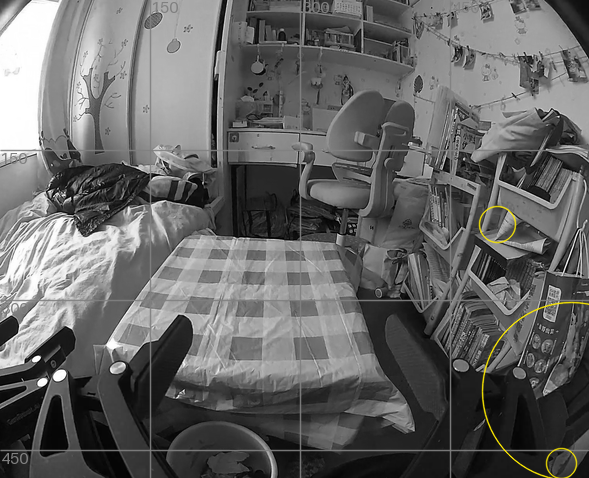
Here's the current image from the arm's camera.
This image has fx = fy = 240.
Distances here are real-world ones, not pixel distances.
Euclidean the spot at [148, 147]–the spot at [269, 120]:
76.9 cm
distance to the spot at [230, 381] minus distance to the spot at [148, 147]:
-89.8 cm
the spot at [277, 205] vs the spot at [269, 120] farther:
the spot at [277, 205]
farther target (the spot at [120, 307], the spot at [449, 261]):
the spot at [449, 261]
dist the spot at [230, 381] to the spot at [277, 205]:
154.9 cm
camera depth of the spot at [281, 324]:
42.9 cm
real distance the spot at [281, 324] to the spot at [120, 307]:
35.3 cm
